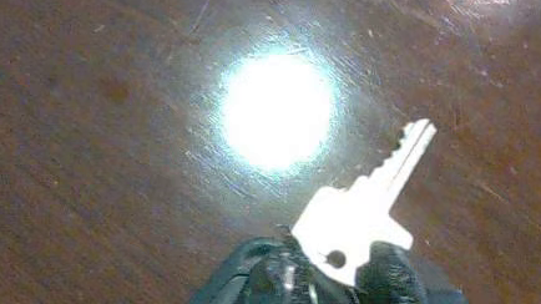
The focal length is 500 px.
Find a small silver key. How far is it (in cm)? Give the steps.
Pixel: (360, 208)
Edges: (359, 177), (410, 247)
Span in the image = √((410 - 359)² + (247 - 177)²) = 87 px
Real span ≈ 2.0 cm
Distance from the camera = focal length · real span / span in the image = 500 · 2.0 / 87 = 11.5 cm
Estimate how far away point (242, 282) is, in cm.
8.5
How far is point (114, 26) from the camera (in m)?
0.12
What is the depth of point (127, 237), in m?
0.11
